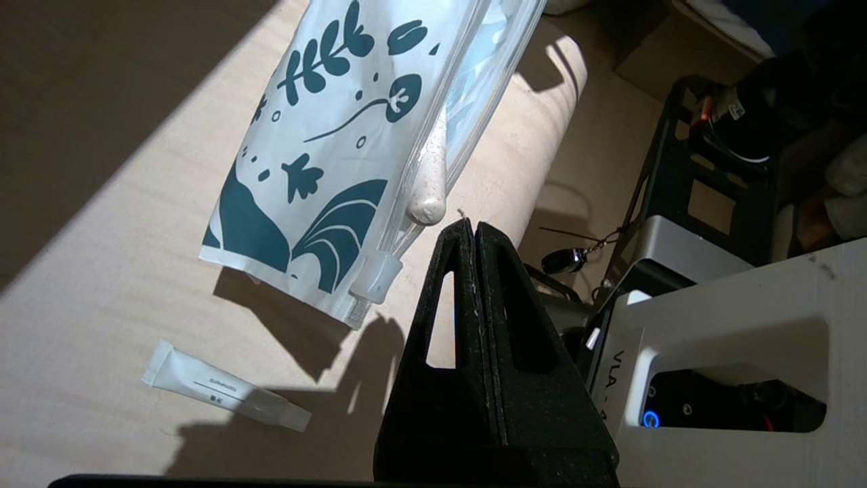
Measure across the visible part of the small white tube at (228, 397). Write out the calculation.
Real size ~ 7.2 cm
Opposite edges: (150, 360), (302, 432)
Apparent size = sqrt((302 - 150)**2 + (432 - 360)**2) = 168 px
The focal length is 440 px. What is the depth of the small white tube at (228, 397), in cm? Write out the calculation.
Distance = focal length * real size / apparent size = 440 * 7.2 / 168 = 18.9 cm
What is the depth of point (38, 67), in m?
0.216
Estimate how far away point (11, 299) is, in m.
0.183
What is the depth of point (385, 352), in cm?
22.6
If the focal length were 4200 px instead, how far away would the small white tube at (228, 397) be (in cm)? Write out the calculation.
Distance = focal length * real size / apparent size = 4200 * 7.2 / 168 = 180.0 cm
